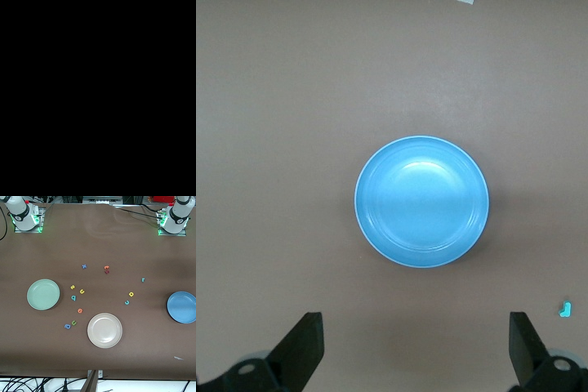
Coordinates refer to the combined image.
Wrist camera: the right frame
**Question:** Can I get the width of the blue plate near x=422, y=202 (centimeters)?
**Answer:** 19.8

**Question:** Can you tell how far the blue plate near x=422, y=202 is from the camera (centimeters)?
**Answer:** 48.4

